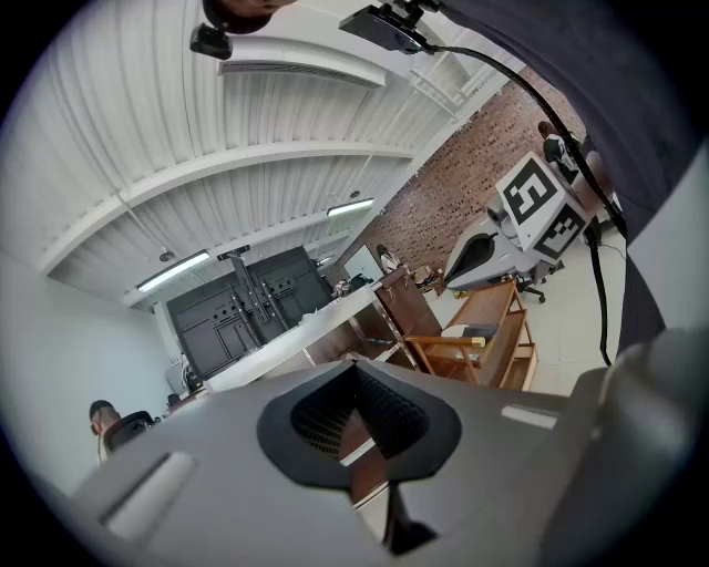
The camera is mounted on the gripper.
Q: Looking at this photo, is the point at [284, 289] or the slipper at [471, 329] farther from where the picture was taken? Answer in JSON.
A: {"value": "point at [284, 289]"}
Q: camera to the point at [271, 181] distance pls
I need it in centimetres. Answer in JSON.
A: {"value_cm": 199.7}
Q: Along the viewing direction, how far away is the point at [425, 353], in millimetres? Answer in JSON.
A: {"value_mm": 722}
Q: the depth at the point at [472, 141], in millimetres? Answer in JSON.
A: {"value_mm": 1965}
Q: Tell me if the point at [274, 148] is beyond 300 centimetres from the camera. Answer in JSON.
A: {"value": false}
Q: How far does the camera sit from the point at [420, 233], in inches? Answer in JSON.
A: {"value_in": 143.6}
